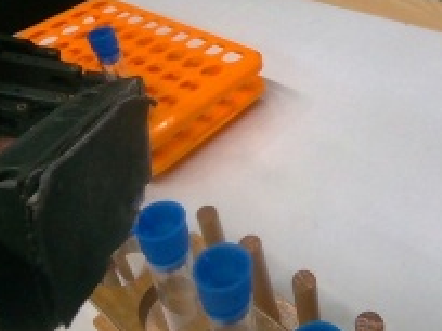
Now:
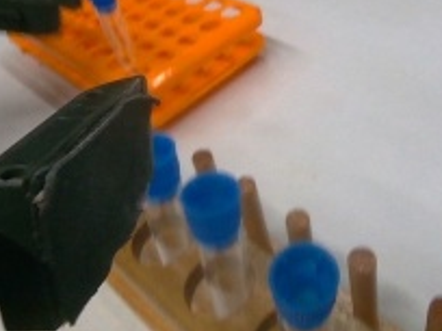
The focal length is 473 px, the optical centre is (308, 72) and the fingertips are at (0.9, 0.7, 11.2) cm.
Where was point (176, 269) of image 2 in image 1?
out of view
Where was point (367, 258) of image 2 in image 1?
[376, 322]
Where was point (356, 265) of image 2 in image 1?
[365, 328]
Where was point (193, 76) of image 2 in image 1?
[196, 122]
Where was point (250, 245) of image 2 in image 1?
[258, 311]
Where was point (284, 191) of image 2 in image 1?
[287, 242]
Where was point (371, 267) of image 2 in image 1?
[380, 329]
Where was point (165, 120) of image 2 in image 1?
[168, 165]
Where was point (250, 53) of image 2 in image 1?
[251, 97]
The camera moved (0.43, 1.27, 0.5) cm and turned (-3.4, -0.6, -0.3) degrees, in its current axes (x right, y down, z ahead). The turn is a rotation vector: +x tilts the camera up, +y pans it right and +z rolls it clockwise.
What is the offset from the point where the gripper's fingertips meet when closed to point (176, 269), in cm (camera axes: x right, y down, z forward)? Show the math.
Match in image 1: out of view, so can't triangulate
Estimated depth ~ 15.8 cm
Right of the camera = (x - centre x) * depth / focal length = (176 - 308) * 15.8 / 473 = -4.4 cm
Down from the camera = (y - centre y) * depth / focal length = (269 - 72) * 15.8 / 473 = 6.6 cm
From the fingertips = (right, down, depth) - fingertips = (-4.4, 6.6, 15.8) - (0.9, 0.7, 11.2) = (-5.3, 5.9, 4.6) cm
Between the fingers? no
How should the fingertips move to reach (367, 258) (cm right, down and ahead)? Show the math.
Match in image 1: (376, 322)
Lens distortion: small
Without the rotation = (376, 322) rotated by (3.4, 0.6, 0.3) degrees = (378, 288)
Parallax in y = 288 - 258 = 30 px
Pixels from centre = 288 - 72 = 216 px
Depth = (focal length * move down - pixels from centre * move ahead) / parallax = (473 * 1.27 - 216 * 0.5) / 30 = (600.71 - 108) / 30 = 492.71 / 30 = 16.4 cm
Right of the camera = (x - centre x) * depth / focal length = (367 - 308) * 16.4 / 473 = 2.0 cm
Down from the camera = (y - centre y) * depth / focal length = (258 - 72) * 16.4 / 473 = 6.4 cm
From the fingertips = (right, down, depth) - fingertips = (2.0, 6.4, 16.4) - (0.9, 0.7, 11.2) = (1.1, 5.7, 5.2) cm
Between the fingers? no
